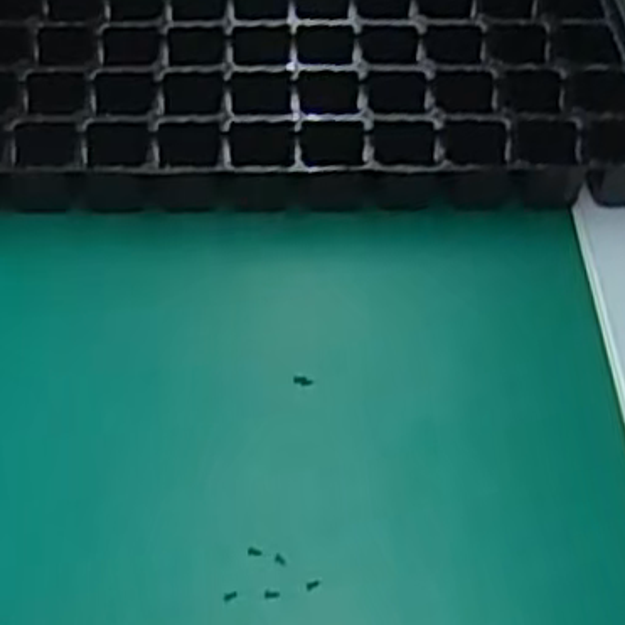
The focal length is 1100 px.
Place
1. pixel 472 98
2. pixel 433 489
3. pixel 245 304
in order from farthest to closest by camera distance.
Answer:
1. pixel 472 98
2. pixel 245 304
3. pixel 433 489

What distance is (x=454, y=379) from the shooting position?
438 millimetres

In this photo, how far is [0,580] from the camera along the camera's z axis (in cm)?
37.8

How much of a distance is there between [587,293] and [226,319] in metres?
0.15

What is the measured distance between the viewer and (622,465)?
41.5 cm

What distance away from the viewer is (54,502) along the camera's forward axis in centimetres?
39.6

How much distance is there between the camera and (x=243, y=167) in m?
0.48

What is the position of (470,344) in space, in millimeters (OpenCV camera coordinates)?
(64, 13, 448)

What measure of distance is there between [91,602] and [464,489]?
0.450 feet

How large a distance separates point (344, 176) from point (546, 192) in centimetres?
9.1

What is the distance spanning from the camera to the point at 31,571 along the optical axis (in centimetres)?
38.1

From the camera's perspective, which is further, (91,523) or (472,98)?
(472,98)

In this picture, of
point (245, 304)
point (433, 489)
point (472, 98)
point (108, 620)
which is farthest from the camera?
point (472, 98)

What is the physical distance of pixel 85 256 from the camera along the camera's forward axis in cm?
47.7

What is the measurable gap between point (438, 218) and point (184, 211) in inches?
4.53

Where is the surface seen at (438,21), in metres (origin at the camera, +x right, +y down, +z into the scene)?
(0.064, -0.148, 0.553)

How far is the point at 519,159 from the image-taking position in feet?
1.57

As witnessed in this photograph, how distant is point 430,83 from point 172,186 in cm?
13.5

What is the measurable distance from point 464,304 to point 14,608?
0.21 metres

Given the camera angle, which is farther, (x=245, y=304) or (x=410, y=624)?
(x=245, y=304)

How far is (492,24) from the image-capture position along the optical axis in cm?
55.3

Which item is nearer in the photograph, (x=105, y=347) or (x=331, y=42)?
(x=105, y=347)

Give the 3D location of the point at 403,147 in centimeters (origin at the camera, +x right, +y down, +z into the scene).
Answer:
(4.1, -7.4, 49.0)
